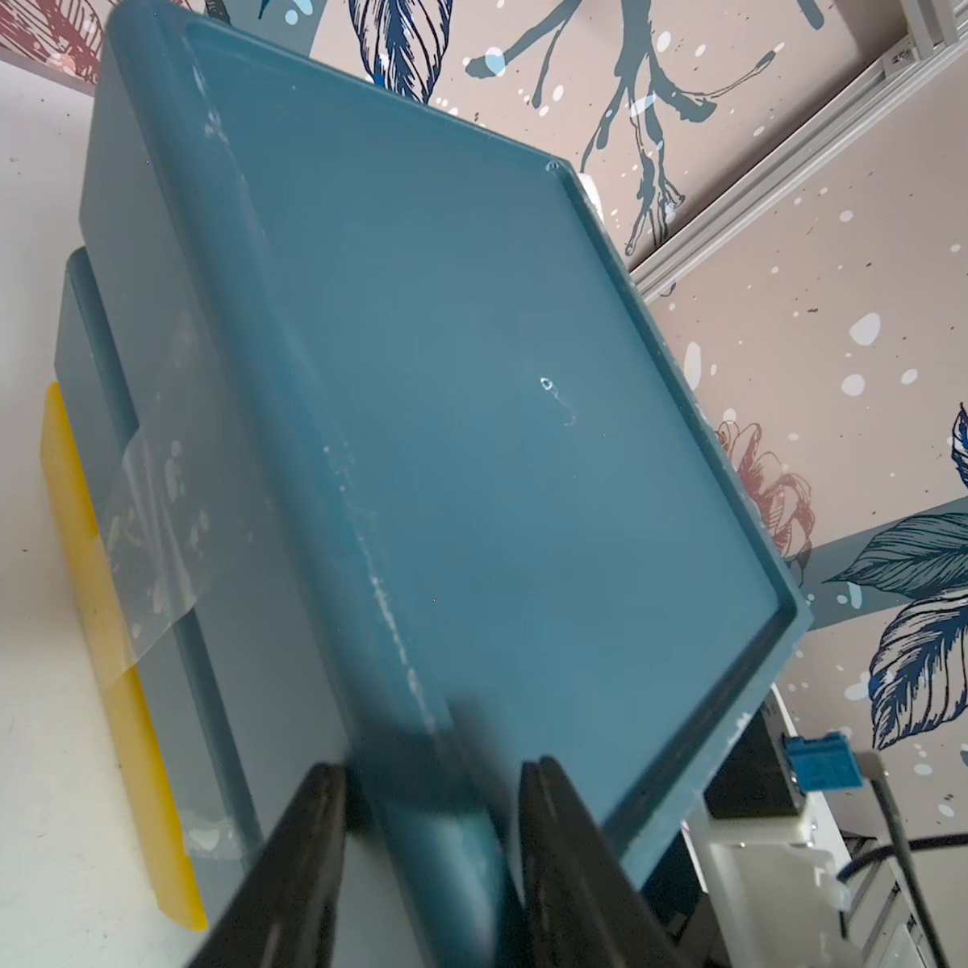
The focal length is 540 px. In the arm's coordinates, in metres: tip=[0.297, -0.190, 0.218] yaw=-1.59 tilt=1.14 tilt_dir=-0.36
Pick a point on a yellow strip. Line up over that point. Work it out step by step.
Yellow strip: pixel (172, 875)
Spot straight below the gripper: (436, 780)
Gap right in the picture ~ 0.005 m, after correcting for the viewing angle (in raw pixels, the point is left of the landing spot)
Gap up in the picture ~ -0.021 m
Picture right, in the arm's axes = (cos(yaw), sin(yaw)) = (cos(-1.59), sin(-1.59)) = (-0.019, -1.000)
Picture up, in the arm's axes = (-sin(yaw), cos(yaw)) = (1.000, -0.019)
Move = gap right * picture right + gap up * picture up = 0.005 * (-0.019, -1.000) + (-0.021) * (1.000, -0.019) = (-0.021, -0.005) m
Target = tip + move = (0.297, -0.190) + (-0.021, -0.005) = (0.276, -0.195) m
Distance to move = sqrt((-0.021)**2 + (-0.005)**2) = 0.022 m
Lined up before the move (within 0.02 m)? 0.022 >= 0.02, so no
